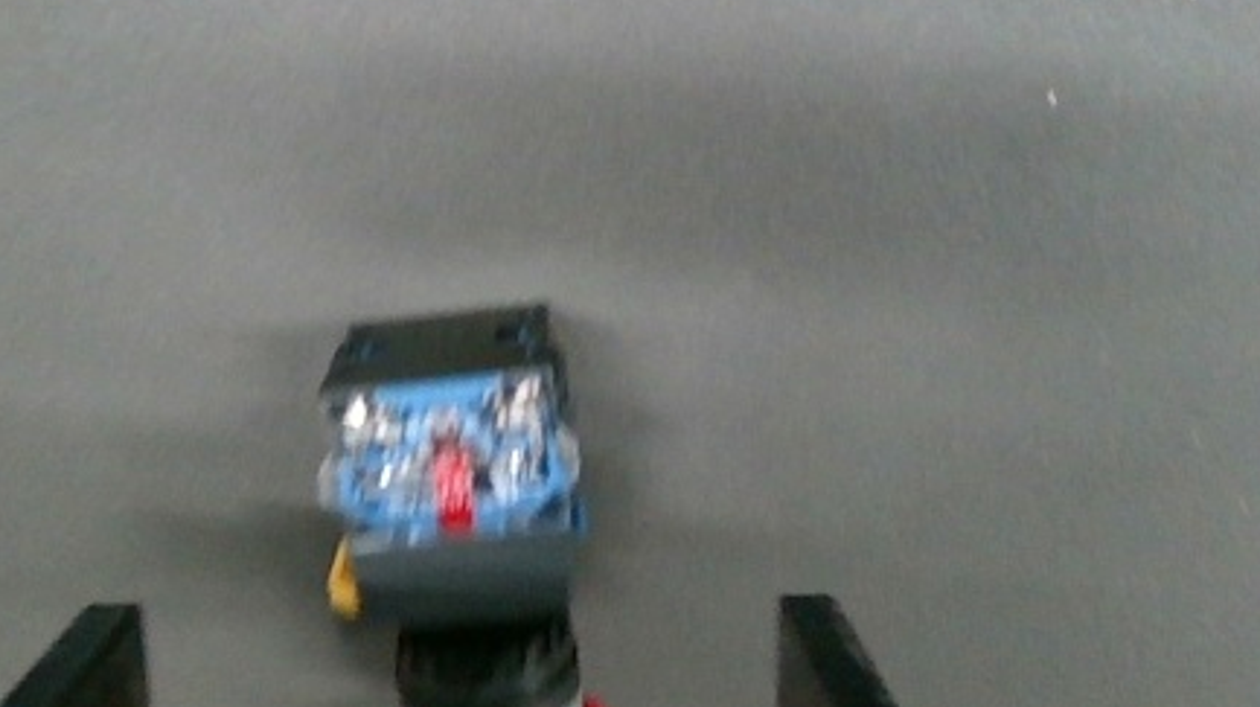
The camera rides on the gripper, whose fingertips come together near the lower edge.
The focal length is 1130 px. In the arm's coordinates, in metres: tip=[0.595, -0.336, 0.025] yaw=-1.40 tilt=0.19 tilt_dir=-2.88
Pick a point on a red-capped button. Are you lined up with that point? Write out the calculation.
Red-capped button: at (464, 501)
Going straight down, the gripper lands at: (467, 677)
Gap right in the image ≈ 0.000 m
Gap up in the image ≈ 0.027 m
Image right, in the arm's axes = (cos(yaw), sin(yaw)) = (cos(-1.40), sin(-1.40)) = (0.170, -0.985)
Image up, in the arm's axes = (-sin(yaw), cos(yaw)) = (0.985, 0.170)
Move = gap right · image right + gap up · image up = 0.000 · (0.170, -0.985) + 0.027 · (0.985, 0.170) = (0.027, 0.005) m
Target = tip + move = (0.595, -0.336) + (0.027, 0.005) = (0.622, -0.331) m
Length of the move = √(0.027² + 0.005²) = 0.027 m
Lined up (within 0.02 m)? 0.027 ≥ 0.02, so no
